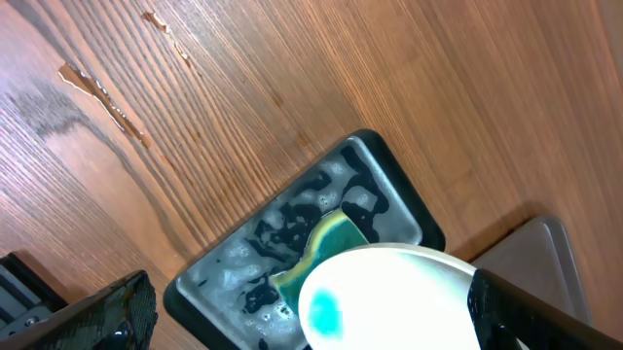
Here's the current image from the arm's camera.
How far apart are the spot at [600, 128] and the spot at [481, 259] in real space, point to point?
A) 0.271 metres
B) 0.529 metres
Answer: A
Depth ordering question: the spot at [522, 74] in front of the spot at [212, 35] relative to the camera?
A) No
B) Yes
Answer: A
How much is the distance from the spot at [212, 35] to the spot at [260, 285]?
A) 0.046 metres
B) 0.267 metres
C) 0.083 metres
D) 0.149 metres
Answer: B
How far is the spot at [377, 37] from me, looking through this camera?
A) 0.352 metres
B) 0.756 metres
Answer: A
